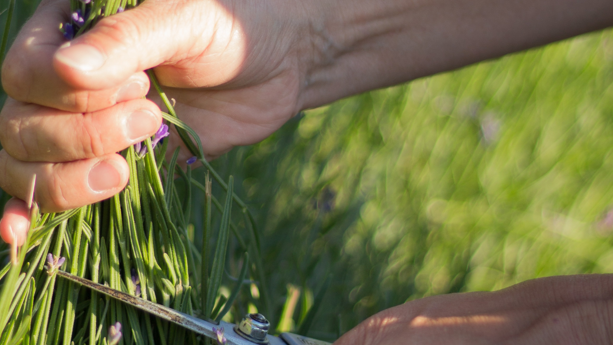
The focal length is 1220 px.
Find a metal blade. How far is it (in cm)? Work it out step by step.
Location: (146, 306)
Edges: (57, 271), (216, 332)
Size in pixels = sqrt((216 - 57)**2 + (332 - 271)**2) = 170 px
Real size ~ 5.8 cm
Distance from the camera = focal length * real size / size in pixels = 1220 * 5.8 / 170 = 41.6 cm
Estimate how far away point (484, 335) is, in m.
0.411
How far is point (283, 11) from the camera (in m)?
0.482
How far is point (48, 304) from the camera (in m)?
0.413
